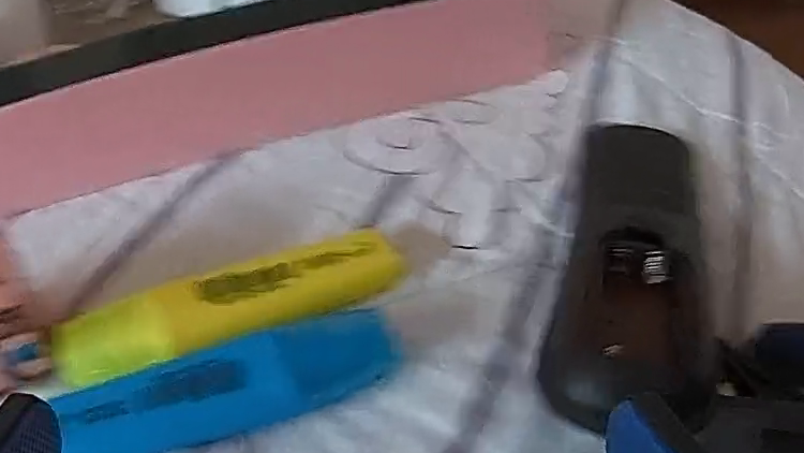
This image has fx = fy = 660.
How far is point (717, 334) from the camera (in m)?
0.168
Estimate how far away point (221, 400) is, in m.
0.158
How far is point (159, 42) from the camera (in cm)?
22.3
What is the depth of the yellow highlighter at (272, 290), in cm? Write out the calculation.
Actual size ≈ 10.8 cm
Edge pixels: (50, 357), (401, 252)
Size in the image = √((401 − 50)² + (357 − 252)²) = 366 px
Depth = focal length × actual size / size in the image = 660 × 10.8 / 366 = 19.5 cm
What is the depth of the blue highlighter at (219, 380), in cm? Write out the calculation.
Actual size ≈ 2.4 cm
Edge pixels: (210, 348), (237, 437)
Size in the image = √((237 − 210)² + (437 − 348)²) = 93 px
Depth = focal length × actual size / size in the image = 660 × 2.4 / 93 = 17.0 cm
